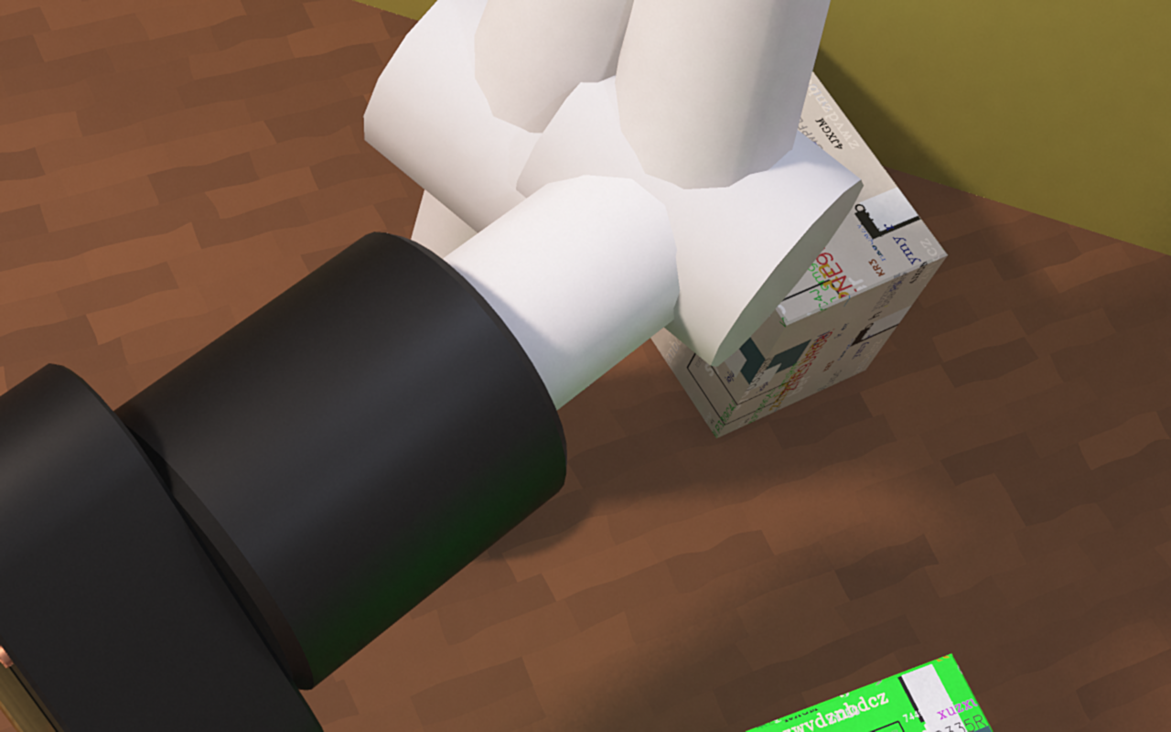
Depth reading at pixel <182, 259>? 66 cm or so.
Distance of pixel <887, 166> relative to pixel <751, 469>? approx 15 cm
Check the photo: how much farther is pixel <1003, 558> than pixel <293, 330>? Estimated 27 cm.
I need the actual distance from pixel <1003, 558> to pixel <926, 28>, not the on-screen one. About 19 cm apart.
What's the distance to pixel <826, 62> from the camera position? Roughly 71 cm from the viewpoint.
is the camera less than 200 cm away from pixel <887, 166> yes
